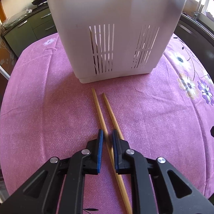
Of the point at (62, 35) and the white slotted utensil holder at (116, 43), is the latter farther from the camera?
Yes
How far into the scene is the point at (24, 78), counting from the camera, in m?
0.171
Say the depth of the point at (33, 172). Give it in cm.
10.2
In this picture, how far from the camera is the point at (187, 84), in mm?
160
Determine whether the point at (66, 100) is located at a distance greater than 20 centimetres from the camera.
No
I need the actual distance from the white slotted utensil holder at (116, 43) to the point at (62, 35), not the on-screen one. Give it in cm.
5.7
